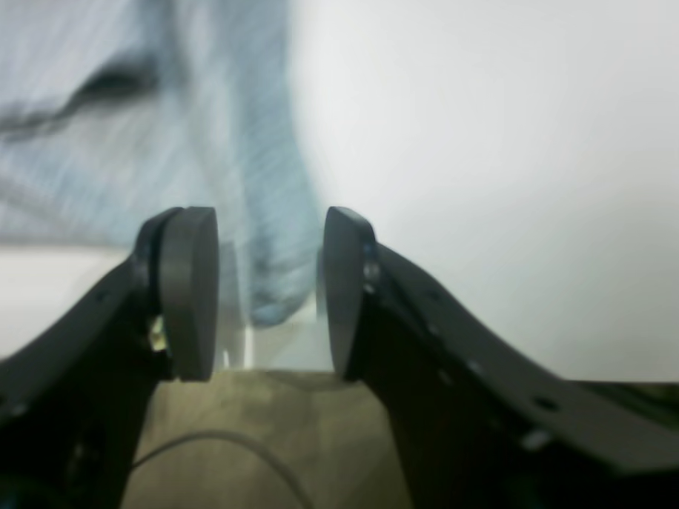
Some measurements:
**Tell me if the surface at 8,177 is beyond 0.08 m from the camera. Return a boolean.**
true

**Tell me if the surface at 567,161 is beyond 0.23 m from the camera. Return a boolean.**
false

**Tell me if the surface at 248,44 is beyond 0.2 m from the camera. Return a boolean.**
false

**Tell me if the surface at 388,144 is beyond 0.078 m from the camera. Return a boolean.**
true

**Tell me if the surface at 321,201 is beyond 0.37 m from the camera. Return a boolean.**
false

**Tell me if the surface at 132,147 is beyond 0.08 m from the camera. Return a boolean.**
true

